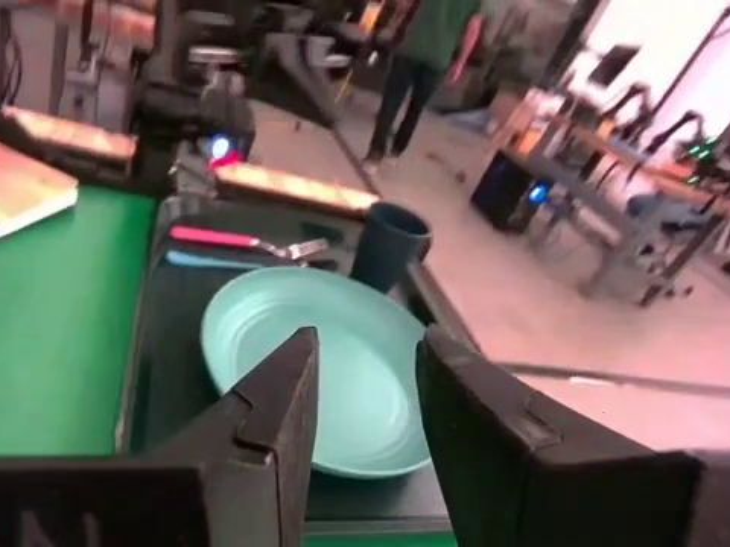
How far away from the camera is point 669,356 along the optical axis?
10.263 ft

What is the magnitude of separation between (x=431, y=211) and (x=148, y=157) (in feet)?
10.545

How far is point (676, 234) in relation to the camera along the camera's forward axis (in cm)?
347.9

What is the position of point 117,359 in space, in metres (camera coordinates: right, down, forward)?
(-0.210, 0.073, 0.404)

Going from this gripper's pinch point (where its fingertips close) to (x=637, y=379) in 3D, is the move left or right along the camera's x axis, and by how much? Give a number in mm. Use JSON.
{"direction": "right", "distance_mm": 1458}

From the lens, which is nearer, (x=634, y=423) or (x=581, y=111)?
(x=634, y=423)

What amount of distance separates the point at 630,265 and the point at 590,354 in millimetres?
1107

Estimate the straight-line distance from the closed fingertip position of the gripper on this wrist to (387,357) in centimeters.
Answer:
43.7

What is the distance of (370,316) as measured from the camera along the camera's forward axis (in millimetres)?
559

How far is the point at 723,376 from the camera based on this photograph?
10.361ft

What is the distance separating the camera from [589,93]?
431.5cm

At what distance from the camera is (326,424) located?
43.2cm

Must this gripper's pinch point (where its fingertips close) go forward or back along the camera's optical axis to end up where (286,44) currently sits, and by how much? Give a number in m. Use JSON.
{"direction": "forward", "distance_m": 0.273}

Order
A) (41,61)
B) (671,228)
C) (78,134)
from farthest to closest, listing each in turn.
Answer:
(671,228) > (41,61) > (78,134)

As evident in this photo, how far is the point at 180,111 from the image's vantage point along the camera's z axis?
58.2 cm

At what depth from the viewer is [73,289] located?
451mm

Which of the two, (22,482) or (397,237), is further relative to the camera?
(397,237)

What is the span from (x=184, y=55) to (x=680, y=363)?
347.2cm

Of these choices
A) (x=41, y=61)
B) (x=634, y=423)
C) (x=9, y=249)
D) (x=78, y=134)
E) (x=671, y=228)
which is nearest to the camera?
(x=9, y=249)

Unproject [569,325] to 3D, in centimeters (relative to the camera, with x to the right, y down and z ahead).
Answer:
(118.8, 30.6, 295.5)

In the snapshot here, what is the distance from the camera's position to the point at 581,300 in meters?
3.356

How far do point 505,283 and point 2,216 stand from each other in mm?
2938

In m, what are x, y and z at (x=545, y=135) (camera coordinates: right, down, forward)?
(1.468, -1.129, 4.124)

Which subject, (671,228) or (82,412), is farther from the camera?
(671,228)

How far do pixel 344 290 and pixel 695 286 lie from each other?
4.994 m

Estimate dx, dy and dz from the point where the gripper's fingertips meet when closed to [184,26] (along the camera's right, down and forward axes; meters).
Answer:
(-0.129, -0.191, 0.223)

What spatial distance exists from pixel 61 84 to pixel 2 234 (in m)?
1.458
